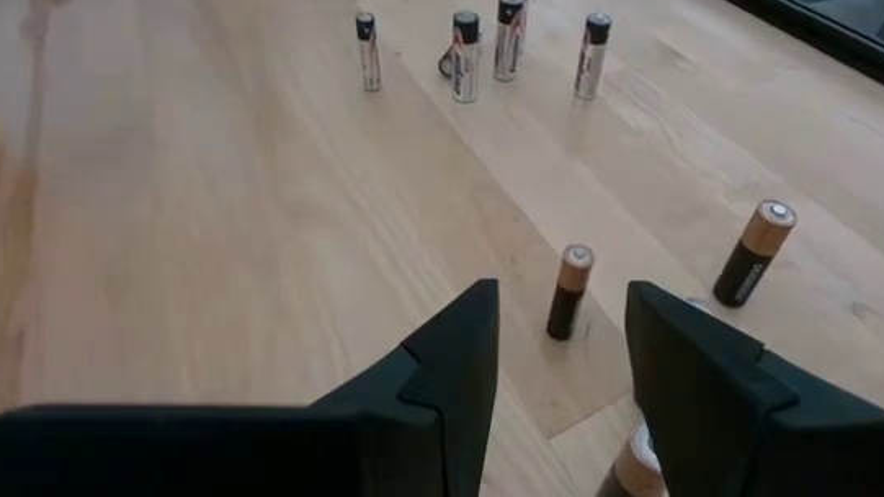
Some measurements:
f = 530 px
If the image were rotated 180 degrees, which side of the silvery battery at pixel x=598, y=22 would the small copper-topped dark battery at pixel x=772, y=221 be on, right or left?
left
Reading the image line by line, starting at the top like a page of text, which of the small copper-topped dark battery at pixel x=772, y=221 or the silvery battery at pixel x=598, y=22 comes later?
the small copper-topped dark battery
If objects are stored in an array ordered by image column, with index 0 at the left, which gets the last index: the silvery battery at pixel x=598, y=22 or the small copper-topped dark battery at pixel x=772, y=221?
the small copper-topped dark battery
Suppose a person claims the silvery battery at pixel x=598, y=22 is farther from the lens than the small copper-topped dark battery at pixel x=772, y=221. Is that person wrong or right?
right
